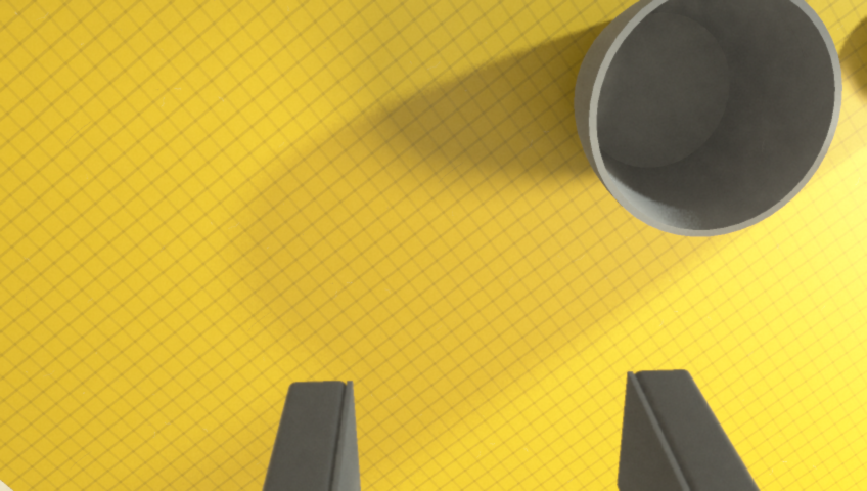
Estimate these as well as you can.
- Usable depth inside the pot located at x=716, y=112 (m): 0.087
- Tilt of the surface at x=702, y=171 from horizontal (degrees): 75
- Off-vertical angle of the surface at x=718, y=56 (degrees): 89
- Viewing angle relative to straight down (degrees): 19
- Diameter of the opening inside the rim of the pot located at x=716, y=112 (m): 0.129
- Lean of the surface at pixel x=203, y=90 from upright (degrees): 90
